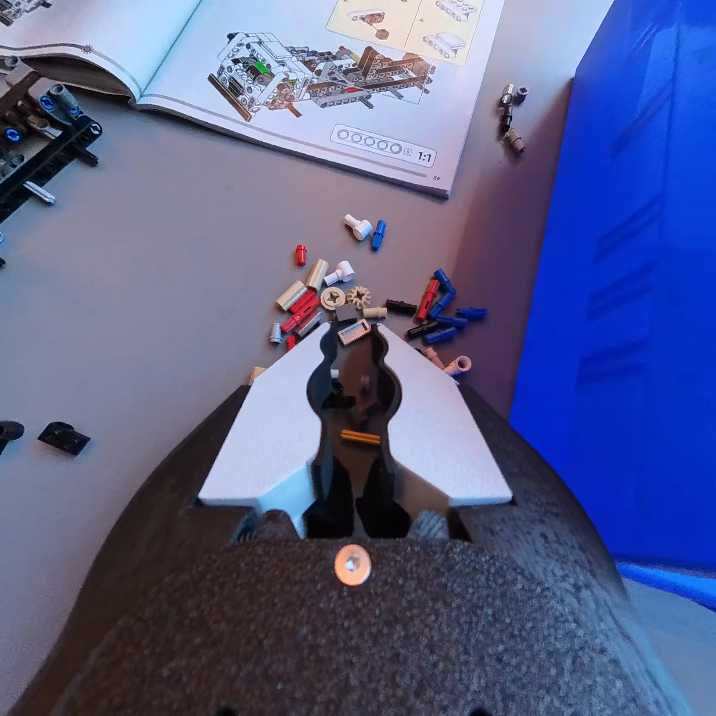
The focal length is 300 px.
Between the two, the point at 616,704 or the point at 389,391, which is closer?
the point at 616,704

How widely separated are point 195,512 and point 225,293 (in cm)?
12.1

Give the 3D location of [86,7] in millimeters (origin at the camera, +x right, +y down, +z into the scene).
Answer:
(-156, -201, 172)

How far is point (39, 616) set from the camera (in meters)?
0.12

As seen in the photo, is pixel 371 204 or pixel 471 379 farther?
pixel 371 204

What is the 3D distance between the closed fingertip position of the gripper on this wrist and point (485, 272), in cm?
7.9

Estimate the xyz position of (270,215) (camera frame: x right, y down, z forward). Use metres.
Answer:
(-0.049, -0.080, 0.169)

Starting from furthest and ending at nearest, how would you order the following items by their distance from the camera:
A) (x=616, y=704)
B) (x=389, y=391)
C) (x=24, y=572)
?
(x=24, y=572)
(x=389, y=391)
(x=616, y=704)

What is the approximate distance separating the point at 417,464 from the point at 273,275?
0.13m

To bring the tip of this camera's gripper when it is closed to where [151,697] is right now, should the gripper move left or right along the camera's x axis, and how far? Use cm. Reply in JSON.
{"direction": "left", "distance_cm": 2.5}

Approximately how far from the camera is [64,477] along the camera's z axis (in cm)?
13.4

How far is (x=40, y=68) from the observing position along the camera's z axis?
0.580ft

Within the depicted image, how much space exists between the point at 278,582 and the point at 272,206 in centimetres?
17.6

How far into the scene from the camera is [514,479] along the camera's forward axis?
0.220 ft

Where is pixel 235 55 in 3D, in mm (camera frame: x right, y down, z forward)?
(-77, -189, 188)

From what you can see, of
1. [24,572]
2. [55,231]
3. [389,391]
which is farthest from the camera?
[55,231]

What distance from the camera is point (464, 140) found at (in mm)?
182

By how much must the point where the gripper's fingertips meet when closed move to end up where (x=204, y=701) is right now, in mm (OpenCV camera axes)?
(-18, 58, -115)

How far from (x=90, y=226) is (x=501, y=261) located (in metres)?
0.23

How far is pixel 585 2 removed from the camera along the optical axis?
21.7 centimetres

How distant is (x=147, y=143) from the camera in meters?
0.18

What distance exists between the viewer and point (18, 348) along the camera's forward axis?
14.6 cm

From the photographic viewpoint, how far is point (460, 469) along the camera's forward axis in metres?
0.07

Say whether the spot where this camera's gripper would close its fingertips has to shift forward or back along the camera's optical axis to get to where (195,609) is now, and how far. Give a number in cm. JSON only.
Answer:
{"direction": "back", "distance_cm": 10.8}

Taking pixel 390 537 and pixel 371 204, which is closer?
pixel 390 537

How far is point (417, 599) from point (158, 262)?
18.4 centimetres

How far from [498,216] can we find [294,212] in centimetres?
11.7
